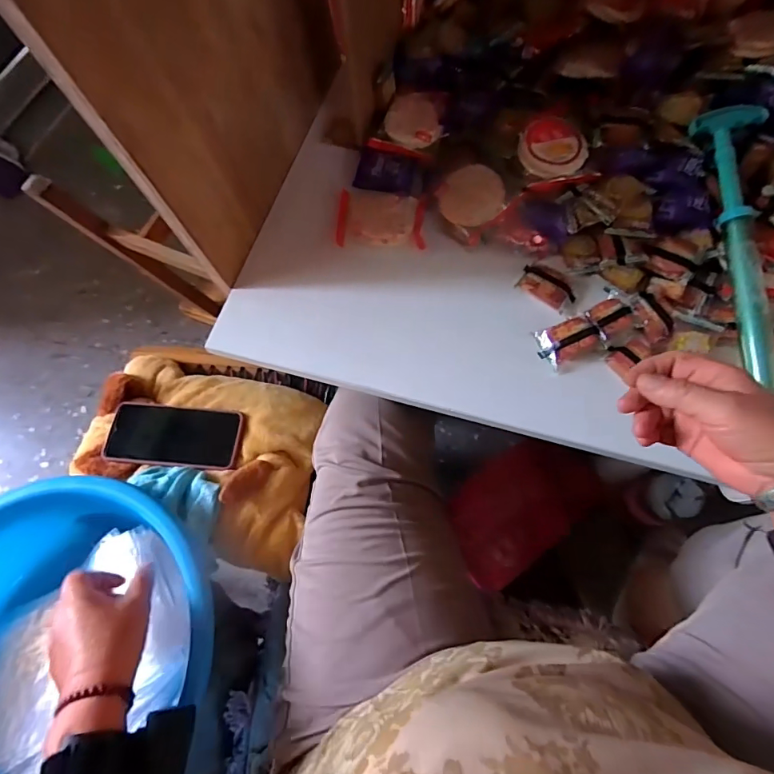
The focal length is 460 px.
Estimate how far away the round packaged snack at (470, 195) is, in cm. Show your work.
Edge pixels: (434, 195), (505, 195)
True span ≈ 8.8 cm
Span in the image = 505 - 434 = 71 px
Distance from the camera = focal length * true span / span in the image = 460 * 8.8 / 71 = 57.0 cm
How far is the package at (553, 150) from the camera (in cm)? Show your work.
Edge pixels: (517, 147), (588, 147)
True span ≈ 8.5 cm
Span in the image = 588 - 517 = 71 px
Distance from the camera = focal length * true span / span in the image = 460 * 8.5 / 71 = 55.1 cm
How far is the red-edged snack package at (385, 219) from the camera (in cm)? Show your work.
Edge pixels: (336, 216), (424, 220)
True span ≈ 11.3 cm
Span in the image = sqrt((424 - 336)^2 + (220 - 216)^2) = 88 px
Distance from the camera = focal length * true span / span in the image = 460 * 11.3 / 88 = 59.1 cm
